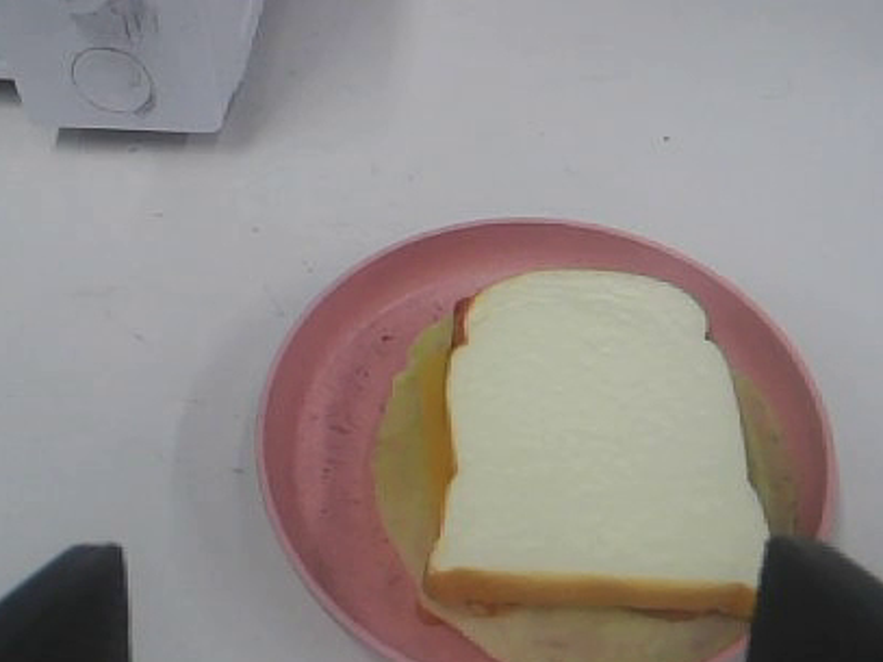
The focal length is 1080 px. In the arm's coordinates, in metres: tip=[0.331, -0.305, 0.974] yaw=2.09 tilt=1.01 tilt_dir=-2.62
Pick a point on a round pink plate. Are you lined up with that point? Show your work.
Round pink plate: pixel (322, 448)
Where the gripper would land if lowered straight down: below the image
Gap right in the image ≈ -0.038 m
Gap up in the image ≈ 0.168 m
Image right, in the arm's axes = (cos(yaw), sin(yaw)) = (cos(2.09), sin(2.09)) = (-0.496, 0.868)
Image up, in the arm's axes = (-sin(yaw), cos(yaw)) = (-0.868, -0.496)
Move = gap right × image right + gap up × image up = -0.038 × (-0.496, 0.868) + 0.168 × (-0.868, -0.496) = (-0.127, -0.116) m
New position = tip + move = (0.331, -0.305) + (-0.127, -0.116) = (0.204, -0.421) m
Distance to move = √((-0.127)² + (-0.116)²) = 0.172 m
Lined up (within 0.02 m)? 0.172 ≥ 0.02, so no
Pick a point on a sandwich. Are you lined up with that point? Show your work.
Sandwich: pixel (593, 433)
Where the gripper would land if lowered straight down: below the image
Gap right in the image ≈ 0.058 m
Gap up in the image ≈ 0.145 m
Image right, in the arm's axes = (cos(yaw), sin(yaw)) = (cos(2.09), sin(2.09)) = (-0.496, 0.868)
Image up, in the arm's axes = (-sin(yaw), cos(yaw)) = (-0.868, -0.496)
Move = gap right × image right + gap up × image up = 0.058 × (-0.496, 0.868) + 0.145 × (-0.868, -0.496) = (-0.155, -0.022) m
New position = tip + move = (0.331, -0.305) + (-0.155, -0.022) = (0.176, -0.327) m
Distance to move = √((-0.155)² + (-0.022)²) = 0.157 m
Lined up (within 0.02 m)? 0.157 ≥ 0.02, so no
